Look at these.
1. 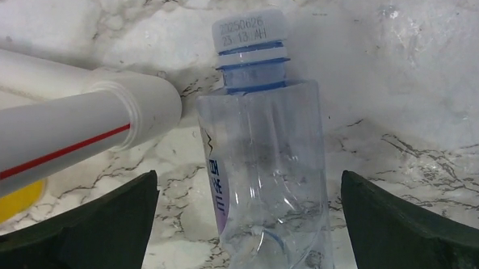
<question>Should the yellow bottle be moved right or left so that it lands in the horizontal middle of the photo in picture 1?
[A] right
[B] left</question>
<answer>[A]</answer>
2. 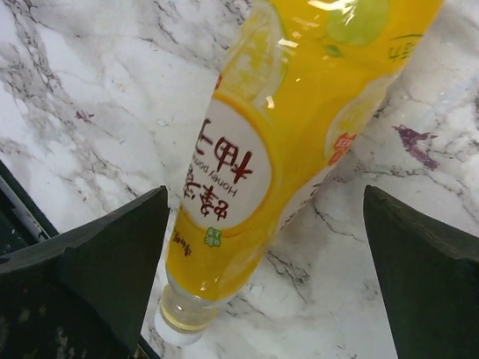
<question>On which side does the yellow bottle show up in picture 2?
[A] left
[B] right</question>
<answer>[B]</answer>
